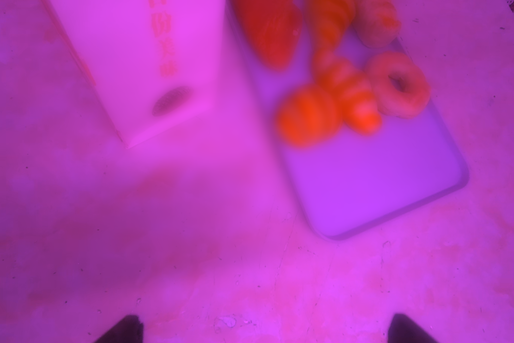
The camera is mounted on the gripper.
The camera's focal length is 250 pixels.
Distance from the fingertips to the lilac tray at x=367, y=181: 28 cm.
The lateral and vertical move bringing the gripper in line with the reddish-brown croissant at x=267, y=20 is 1 cm right and 12 cm up.
